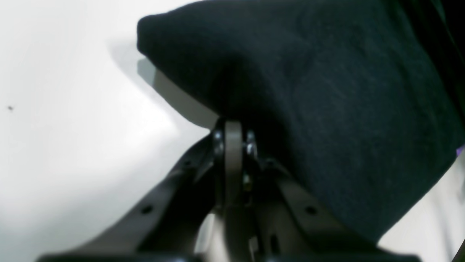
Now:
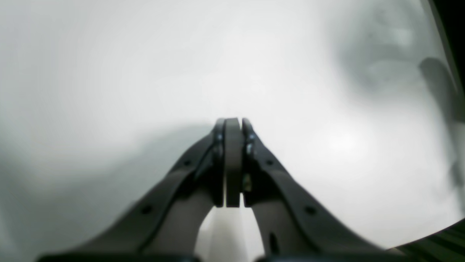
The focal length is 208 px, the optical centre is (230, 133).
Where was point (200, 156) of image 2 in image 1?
on the gripper
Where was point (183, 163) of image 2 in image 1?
on the gripper
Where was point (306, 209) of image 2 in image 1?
on the gripper
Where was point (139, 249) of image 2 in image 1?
on the gripper
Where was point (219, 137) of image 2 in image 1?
on the gripper
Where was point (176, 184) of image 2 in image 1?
on the gripper
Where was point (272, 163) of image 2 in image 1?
on the gripper
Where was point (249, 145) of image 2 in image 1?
on the gripper
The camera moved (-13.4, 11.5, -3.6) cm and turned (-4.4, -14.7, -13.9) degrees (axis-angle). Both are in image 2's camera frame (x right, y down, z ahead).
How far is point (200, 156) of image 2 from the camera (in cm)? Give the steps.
Same point in image 1: it moves with the camera, so can't triangulate
Estimated depth ≈ 9.0 cm
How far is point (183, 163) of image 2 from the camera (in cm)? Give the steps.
Same point in image 1: it moves with the camera, so can't triangulate
Estimated depth ≈ 8.8 cm
